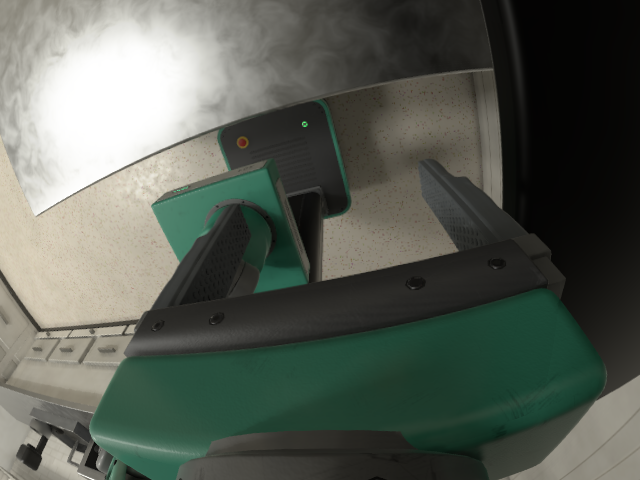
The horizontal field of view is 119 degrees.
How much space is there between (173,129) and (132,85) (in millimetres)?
136

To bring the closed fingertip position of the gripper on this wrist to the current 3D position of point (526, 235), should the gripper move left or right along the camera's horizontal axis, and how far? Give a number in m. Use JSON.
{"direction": "right", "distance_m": 0.060}

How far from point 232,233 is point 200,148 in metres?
1.45

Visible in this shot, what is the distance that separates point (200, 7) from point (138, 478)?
2.150 ft

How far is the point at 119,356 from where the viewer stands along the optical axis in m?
1.73

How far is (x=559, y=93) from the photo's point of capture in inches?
4.35

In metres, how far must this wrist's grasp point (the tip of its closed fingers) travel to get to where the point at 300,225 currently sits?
0.82

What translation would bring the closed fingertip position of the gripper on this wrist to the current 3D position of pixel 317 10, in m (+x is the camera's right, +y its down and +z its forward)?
(-0.011, -0.369, 0.242)

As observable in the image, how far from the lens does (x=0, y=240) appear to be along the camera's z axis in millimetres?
1760

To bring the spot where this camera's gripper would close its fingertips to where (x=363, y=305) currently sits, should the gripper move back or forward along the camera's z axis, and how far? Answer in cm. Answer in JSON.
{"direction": "back", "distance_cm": 11.8}

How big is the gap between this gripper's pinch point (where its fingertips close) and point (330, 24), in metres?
0.43

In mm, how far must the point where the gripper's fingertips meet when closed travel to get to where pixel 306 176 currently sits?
1074

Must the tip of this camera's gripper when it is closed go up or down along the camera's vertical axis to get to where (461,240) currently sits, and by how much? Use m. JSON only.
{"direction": "down", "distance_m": 0.025}

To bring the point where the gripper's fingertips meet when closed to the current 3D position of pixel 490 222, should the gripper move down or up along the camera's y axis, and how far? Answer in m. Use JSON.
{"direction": "down", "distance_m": 0.019}

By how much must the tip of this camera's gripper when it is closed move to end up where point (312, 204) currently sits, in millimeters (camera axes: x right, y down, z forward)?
(-34, -106, 947)

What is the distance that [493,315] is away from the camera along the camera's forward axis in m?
0.05

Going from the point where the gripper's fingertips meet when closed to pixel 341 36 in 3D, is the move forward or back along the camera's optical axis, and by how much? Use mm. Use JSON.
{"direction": "forward", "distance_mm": 266}

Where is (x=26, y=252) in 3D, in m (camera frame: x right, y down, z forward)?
(-2.552, 0.109, 1.808)

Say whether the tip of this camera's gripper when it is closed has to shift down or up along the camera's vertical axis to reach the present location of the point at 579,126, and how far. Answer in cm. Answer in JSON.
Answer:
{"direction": "up", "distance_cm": 3.7}

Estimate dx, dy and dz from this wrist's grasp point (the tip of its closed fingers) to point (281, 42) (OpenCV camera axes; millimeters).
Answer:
(-73, -319, 273)
